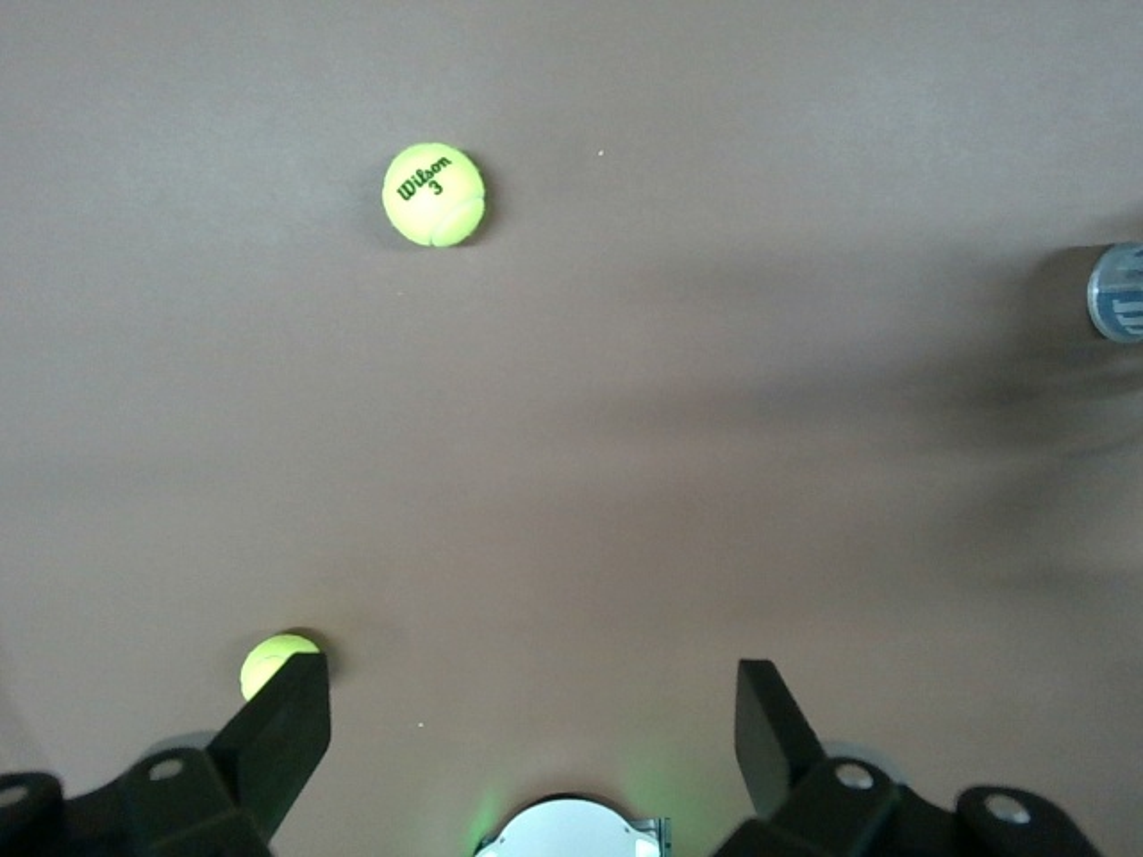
nearer to lens (the tennis ball at (434, 188) / the can): The tennis ball
the tennis ball at (434, 188) width estimate: 6.7 cm
